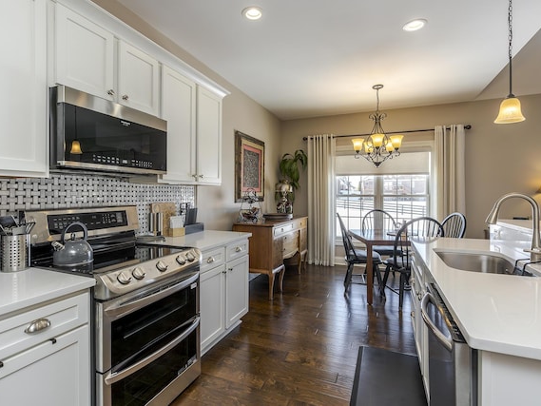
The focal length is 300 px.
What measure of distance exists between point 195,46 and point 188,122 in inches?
36.5

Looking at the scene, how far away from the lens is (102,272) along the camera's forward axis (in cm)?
138

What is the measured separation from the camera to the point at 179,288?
1814 millimetres

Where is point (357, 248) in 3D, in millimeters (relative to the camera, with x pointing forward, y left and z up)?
(5246, -1499, -784)

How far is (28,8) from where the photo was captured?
138cm

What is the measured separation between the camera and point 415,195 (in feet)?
16.9

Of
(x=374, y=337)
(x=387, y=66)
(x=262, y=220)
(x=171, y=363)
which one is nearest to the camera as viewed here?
(x=171, y=363)

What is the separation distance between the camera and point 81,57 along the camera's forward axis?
1.64 metres

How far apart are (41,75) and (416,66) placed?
3526 millimetres

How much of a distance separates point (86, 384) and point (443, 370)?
146 centimetres

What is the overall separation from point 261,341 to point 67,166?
198 centimetres

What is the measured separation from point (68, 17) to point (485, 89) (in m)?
4.96

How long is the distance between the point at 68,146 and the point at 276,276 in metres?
3.47

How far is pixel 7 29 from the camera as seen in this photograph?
4.27ft

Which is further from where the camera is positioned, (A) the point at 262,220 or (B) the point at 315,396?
(A) the point at 262,220

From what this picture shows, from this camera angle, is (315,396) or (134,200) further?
(134,200)

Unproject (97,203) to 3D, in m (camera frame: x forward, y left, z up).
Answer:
(2.08, 1.21, -0.01)

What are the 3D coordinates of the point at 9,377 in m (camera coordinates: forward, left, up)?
(1.03, 0.91, -0.61)

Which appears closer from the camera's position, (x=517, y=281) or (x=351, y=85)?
(x=517, y=281)

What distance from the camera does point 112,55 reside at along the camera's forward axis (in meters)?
1.85

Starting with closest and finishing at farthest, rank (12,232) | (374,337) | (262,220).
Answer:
(12,232), (374,337), (262,220)

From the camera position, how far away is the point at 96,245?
1.93 metres

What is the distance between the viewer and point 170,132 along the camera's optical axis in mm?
2360
